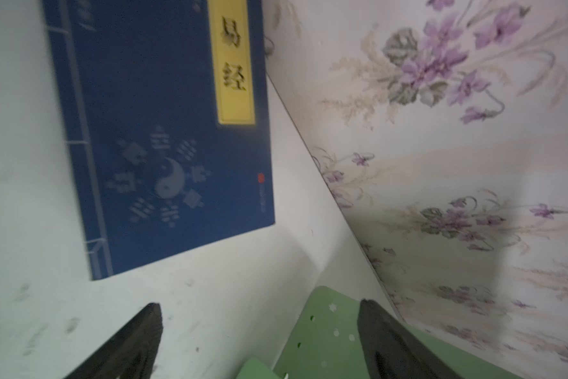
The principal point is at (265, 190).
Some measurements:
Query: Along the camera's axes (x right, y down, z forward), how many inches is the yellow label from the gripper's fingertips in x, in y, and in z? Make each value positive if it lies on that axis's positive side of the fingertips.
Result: (-1.0, -6.5, 2.4)
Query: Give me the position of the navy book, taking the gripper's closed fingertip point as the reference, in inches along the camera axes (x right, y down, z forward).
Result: (-2.5, -4.8, 1.5)
